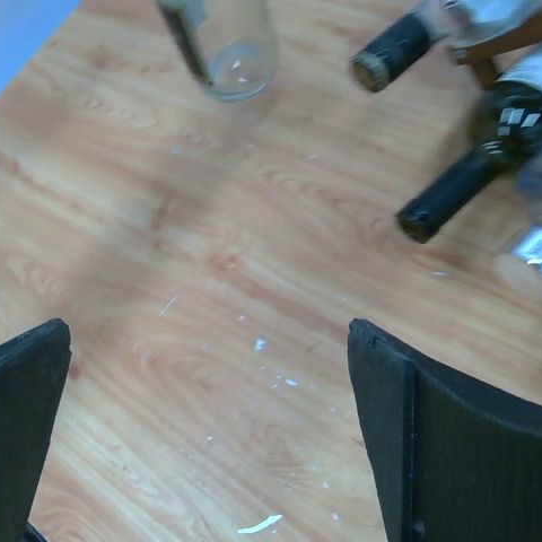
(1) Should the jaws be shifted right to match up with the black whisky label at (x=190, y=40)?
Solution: No
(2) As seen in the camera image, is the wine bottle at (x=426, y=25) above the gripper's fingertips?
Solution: Yes
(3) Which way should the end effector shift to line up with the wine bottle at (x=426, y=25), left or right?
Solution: Right
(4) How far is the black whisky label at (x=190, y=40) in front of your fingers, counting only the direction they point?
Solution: 28.2 cm
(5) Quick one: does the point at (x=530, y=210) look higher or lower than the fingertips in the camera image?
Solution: Higher
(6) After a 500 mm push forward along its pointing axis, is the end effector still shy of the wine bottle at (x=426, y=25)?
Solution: No
